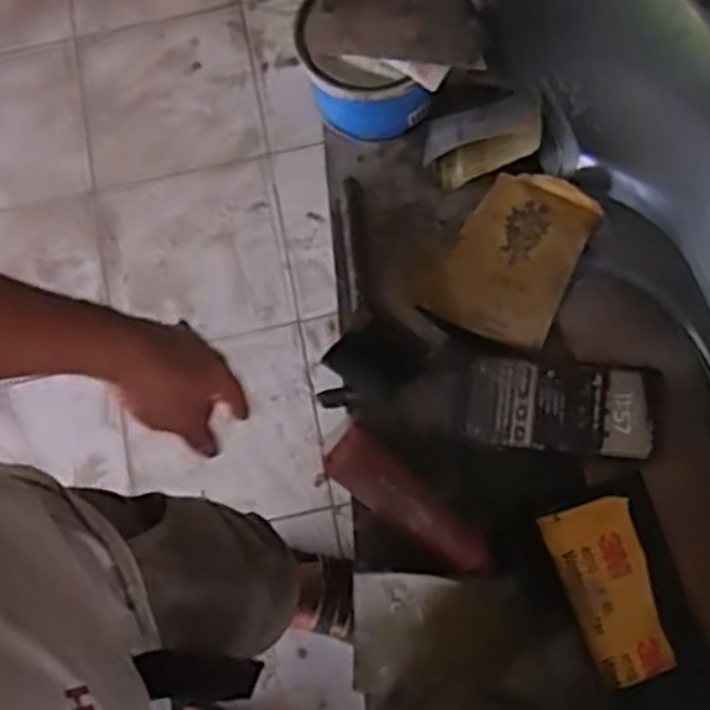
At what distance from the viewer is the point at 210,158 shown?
59.74 inches

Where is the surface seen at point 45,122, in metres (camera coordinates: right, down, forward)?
(-0.523, -0.394, 1.558)

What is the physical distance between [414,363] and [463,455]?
9.1 centimetres

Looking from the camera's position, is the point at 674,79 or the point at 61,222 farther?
the point at 61,222

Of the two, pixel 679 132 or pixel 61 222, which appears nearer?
pixel 679 132

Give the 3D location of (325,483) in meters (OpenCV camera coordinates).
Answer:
(-0.044, 0.196, 1.375)

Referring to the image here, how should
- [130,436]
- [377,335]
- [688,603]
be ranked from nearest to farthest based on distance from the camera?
[688,603] < [377,335] < [130,436]

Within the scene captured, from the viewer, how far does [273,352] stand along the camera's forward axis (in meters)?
1.430

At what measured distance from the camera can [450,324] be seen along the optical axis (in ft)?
2.599

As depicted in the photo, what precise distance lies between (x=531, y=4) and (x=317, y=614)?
87.0 cm

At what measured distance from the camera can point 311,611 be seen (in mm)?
1293

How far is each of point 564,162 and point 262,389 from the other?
76.4 centimetres

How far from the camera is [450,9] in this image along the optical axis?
796 millimetres

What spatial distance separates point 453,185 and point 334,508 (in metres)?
0.681

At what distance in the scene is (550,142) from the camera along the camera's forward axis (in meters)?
0.766

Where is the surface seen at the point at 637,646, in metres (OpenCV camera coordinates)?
(0.221, 0.227, 0.686)

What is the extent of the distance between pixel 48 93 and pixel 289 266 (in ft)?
1.733

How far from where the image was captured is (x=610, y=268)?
74.4cm

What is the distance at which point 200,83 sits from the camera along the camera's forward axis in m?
1.580

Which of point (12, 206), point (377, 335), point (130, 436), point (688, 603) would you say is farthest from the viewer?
point (12, 206)

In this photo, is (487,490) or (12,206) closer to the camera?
(487,490)

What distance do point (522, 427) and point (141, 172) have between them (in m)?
0.987

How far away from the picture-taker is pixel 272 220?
4.873ft
